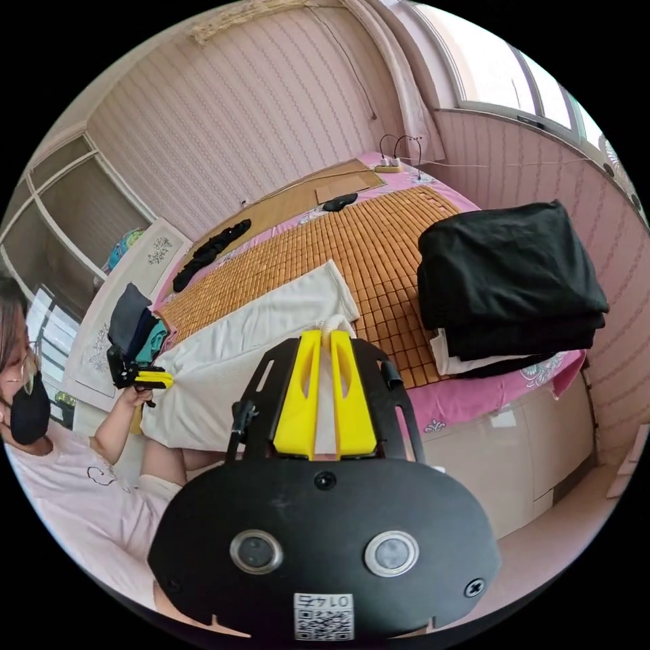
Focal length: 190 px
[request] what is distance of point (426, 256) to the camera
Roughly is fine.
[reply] Roughly 12 in.
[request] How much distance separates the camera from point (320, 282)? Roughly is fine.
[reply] Roughly 22 in.
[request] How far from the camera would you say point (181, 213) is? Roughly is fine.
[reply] Roughly 58 in.
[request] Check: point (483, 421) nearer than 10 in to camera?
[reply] No.
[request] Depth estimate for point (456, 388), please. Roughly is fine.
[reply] Roughly 12 in.
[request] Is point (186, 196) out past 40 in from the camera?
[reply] Yes.
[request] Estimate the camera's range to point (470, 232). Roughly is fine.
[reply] Roughly 10 in.
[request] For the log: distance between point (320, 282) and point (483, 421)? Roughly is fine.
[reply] Roughly 35 in.
